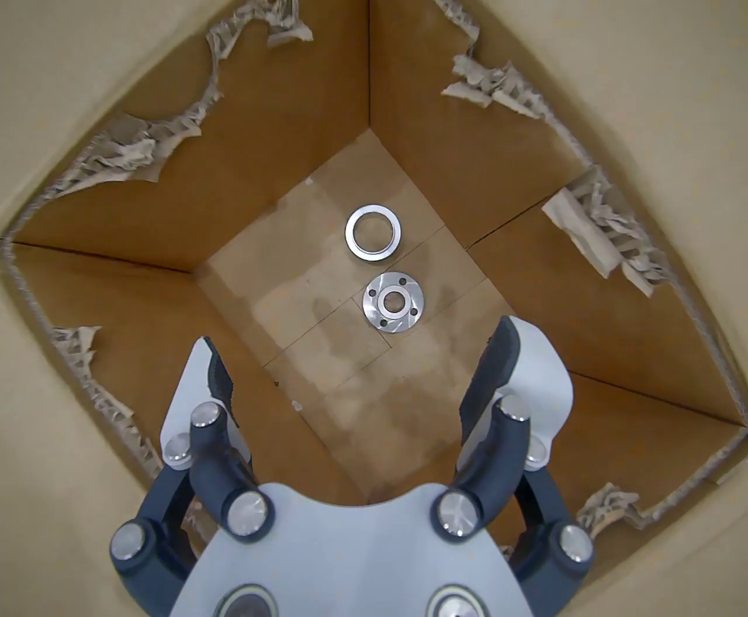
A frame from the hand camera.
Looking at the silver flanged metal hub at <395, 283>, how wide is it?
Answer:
5.6 centimetres
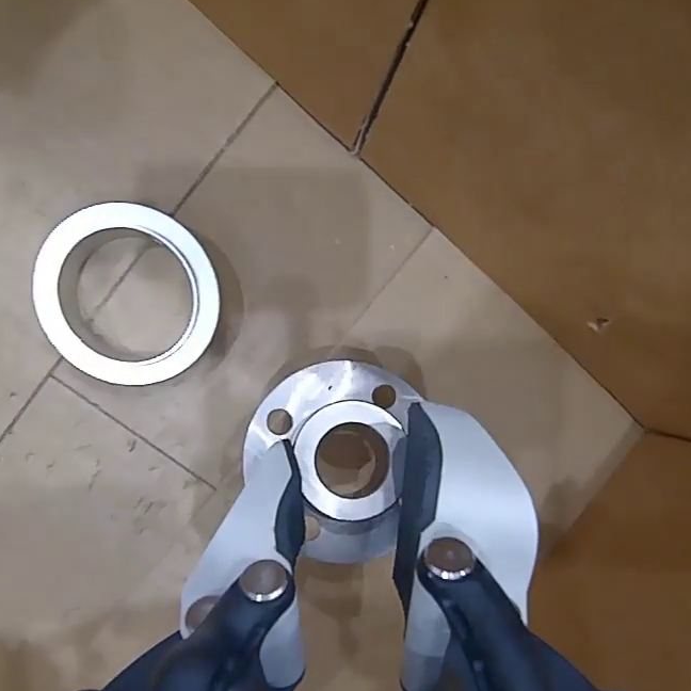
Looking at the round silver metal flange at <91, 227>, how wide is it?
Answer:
5.2 centimetres
